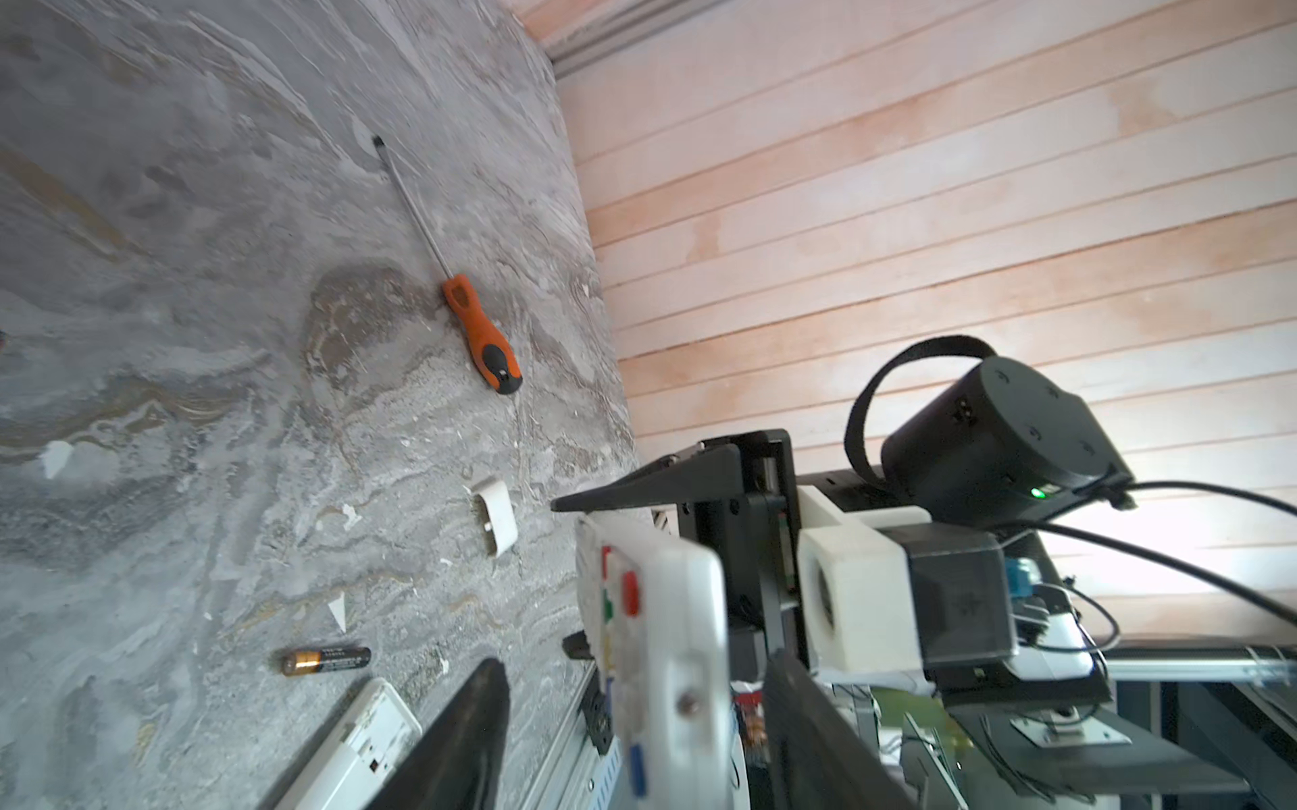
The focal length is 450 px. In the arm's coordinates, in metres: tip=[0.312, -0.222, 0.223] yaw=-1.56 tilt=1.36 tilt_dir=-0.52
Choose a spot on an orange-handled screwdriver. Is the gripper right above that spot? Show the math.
Orange-handled screwdriver: pixel (481, 337)
Going straight down, the gripper lands at: (616, 681)
Offset right in the picture ≈ 0.125 m (as if seen from straight overhead; perspective puts the point's pixel left of the landing spot)
Offset up in the picture ≈ 0.247 m
Picture right, in the arm's axes = (cos(yaw), sin(yaw)) = (cos(-1.56), sin(-1.56)) = (0.011, -1.000)
Picture up, in the arm's axes = (-sin(yaw), cos(yaw)) = (1.000, 0.011)
Move = offset right · picture right + offset up · picture up = 0.125 · (0.011, -1.000) + 0.247 · (1.000, 0.011) = (0.248, -0.122) m
New position = tip + move = (0.312, -0.222) + (0.248, -0.122) = (0.560, -0.344) m
Distance to move = √(0.248² + (-0.122)²) = 0.276 m
Lined up (within 0.02 m)? 0.276 ≥ 0.02, so no
